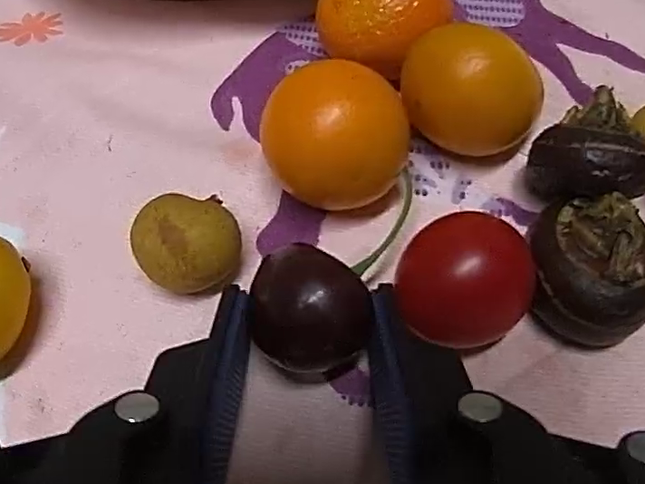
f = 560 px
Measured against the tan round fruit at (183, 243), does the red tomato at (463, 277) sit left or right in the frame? Right
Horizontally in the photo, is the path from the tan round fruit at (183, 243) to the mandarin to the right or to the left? Right
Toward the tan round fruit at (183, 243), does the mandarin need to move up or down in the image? Down
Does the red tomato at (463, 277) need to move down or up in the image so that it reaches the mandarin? Up
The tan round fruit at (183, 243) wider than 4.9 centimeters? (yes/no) No
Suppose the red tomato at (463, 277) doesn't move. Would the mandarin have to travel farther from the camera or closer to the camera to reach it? Closer
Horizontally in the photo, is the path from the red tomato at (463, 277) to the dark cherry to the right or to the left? Left
